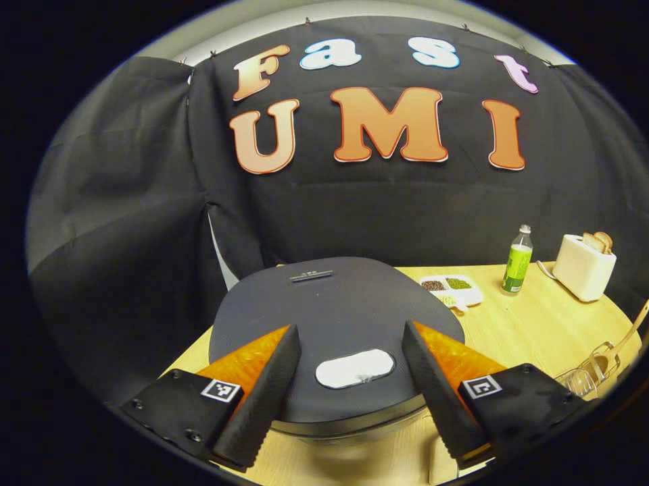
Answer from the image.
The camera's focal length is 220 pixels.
Q: From the camera, how far is the white oval button near <354, 368>? In centimetres, please. Reply in plain English.
A: Depth: 12.3 cm.
Q: Ranking the round dark-grey rice cooker near <335, 324> and point <346, 298> by distance from the camera, which comes out farther? Reply in plain English.
A: Point <346, 298> is deeper.
Q: Pick the nearer of point <405, 345> and point <279, 303>. Reply in plain English.
A: I'd say point <405, 345>.
Q: What's the camera's distance to point <412, 273>? In centimetres, please. Reply in plain English.
A: It's 64.7 cm away.
Q: Give an estimate of the distance between the round dark-grey rice cooker near <335, 324> and the white oval button near <354, 368>. In centimetres, please. Reply in plain English.
A: It comes to 5.6 cm.
Q: how far is point <412, 195> from point <279, 303> in real life
In centimetres, please. Reply in plain English.
A: The distance is about 60.3 cm.
